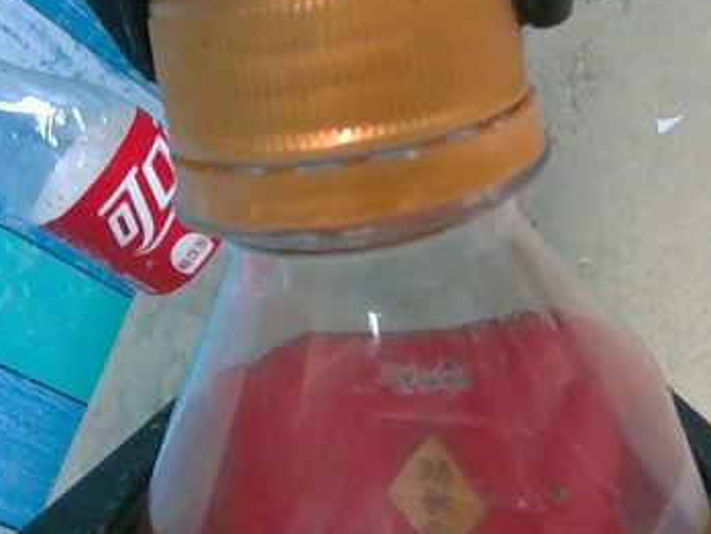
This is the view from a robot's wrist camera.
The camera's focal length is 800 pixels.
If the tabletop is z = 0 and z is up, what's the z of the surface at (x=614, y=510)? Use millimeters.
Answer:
~207 mm
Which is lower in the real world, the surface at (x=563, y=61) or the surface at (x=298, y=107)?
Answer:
The surface at (x=563, y=61)
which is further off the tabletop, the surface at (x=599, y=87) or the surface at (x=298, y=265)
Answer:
The surface at (x=298, y=265)
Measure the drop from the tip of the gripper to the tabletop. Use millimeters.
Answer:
~195 mm
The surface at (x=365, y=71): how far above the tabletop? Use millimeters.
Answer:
~240 mm
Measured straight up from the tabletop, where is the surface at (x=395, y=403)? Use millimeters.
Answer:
~221 mm
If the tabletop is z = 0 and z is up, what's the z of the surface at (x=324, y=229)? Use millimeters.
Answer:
~234 mm
